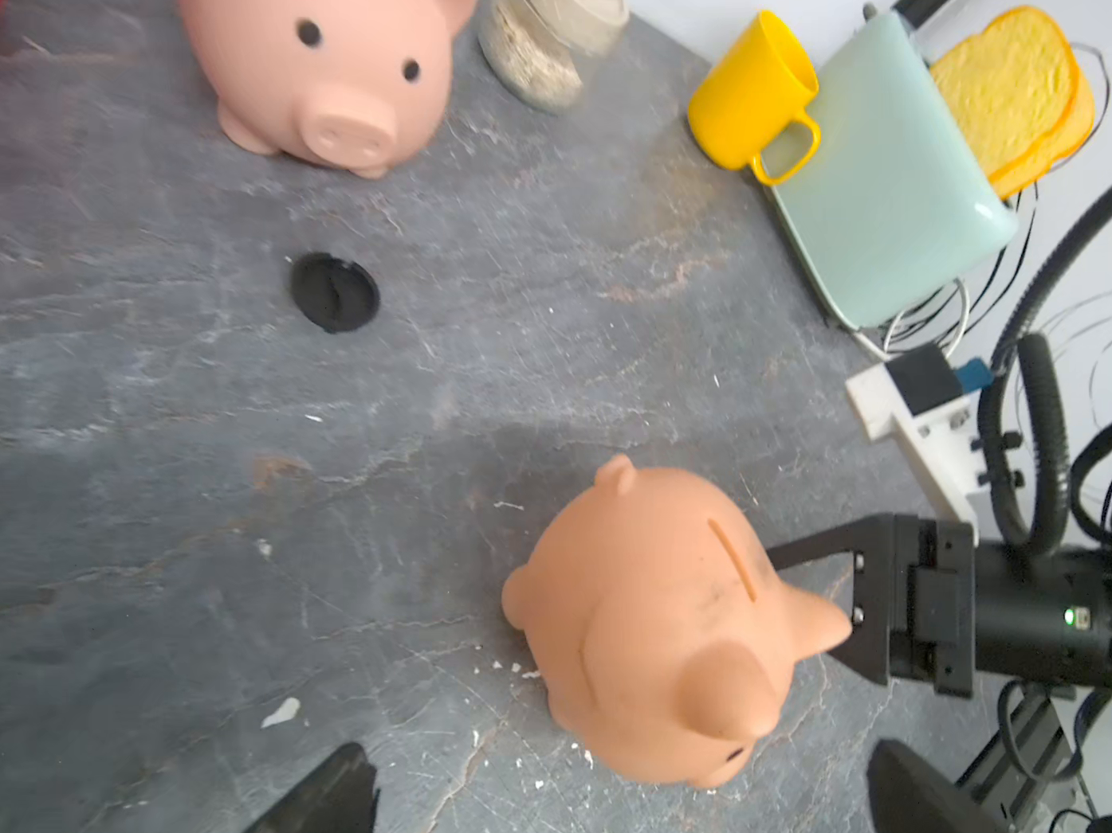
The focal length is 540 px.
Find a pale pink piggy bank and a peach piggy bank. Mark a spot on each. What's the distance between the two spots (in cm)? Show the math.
Pale pink piggy bank: pixel (323, 47), depth ≈ 19.5 cm
Peach piggy bank: pixel (662, 620), depth ≈ 16.1 cm
Offset in the image plane ≈ 22.2 cm
Depth offset = 19.5 - 16.1 = 3.4 cm
Distance = sqrt(offset in the image plane^2 + depth offset^2) = sqrt(22.2^2 + 3.4^2) = 22.5 cm
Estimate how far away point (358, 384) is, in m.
0.24
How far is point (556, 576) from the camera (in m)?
0.18
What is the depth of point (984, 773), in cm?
44.4
